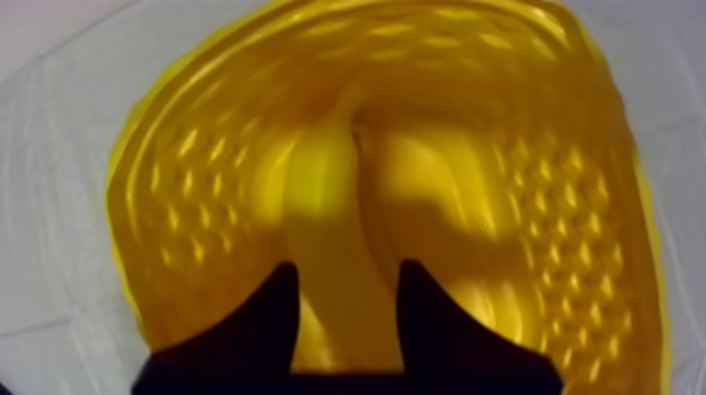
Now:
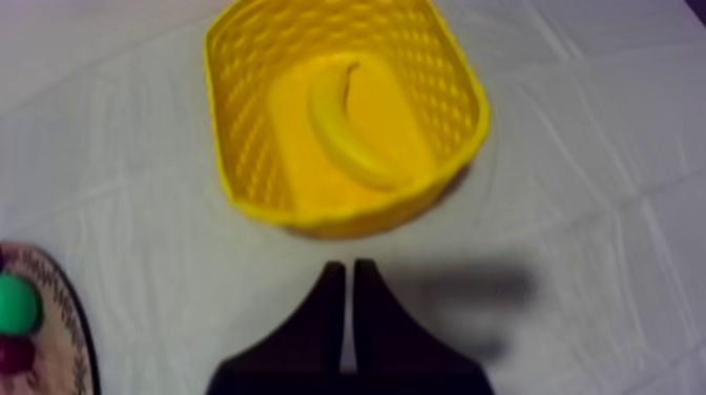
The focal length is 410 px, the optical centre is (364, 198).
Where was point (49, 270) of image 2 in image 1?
out of view
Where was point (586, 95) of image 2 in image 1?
out of view
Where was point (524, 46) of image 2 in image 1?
[657, 96]
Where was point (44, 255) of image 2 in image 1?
out of view
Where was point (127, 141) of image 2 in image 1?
[51, 249]
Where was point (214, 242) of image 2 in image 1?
out of view
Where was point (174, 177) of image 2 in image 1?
[132, 323]
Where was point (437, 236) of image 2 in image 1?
out of view
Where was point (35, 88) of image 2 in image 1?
out of view
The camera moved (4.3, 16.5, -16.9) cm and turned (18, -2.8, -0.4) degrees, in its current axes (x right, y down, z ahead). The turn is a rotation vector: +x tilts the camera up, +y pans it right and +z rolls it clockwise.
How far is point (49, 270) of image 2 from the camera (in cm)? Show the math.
Same point in image 1: out of view, so can't triangulate
Depth by eye ≈ 32.2 cm
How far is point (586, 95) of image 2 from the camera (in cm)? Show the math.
Same point in image 1: out of view, so can't triangulate
Depth by eye ≈ 37.0 cm
